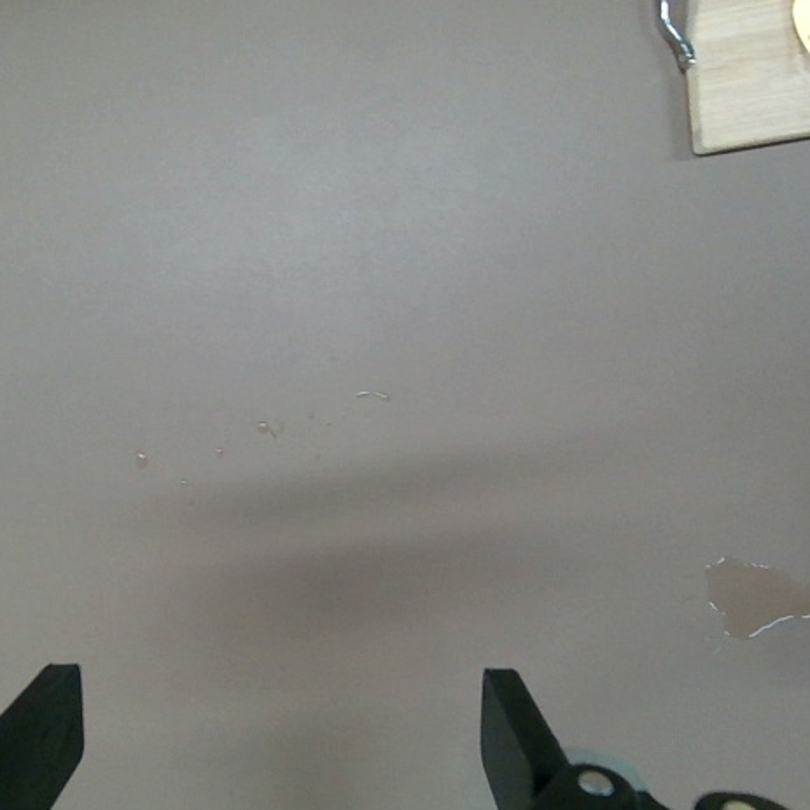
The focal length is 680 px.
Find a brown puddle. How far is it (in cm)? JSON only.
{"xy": [754, 599], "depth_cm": 54.5}
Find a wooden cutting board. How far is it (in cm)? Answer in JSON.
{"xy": [760, 91], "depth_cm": 48.4}
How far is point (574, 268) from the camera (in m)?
0.51
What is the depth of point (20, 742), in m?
0.12
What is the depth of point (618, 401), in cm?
52.7
